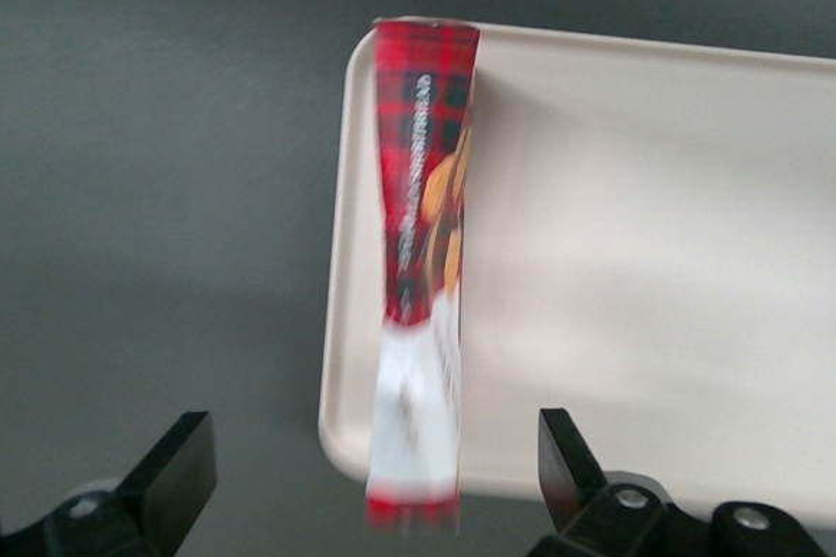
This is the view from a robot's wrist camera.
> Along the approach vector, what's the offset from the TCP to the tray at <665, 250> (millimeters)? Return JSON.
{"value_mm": 167}
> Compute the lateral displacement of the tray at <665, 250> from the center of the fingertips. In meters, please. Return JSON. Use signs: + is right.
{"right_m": 0.161}
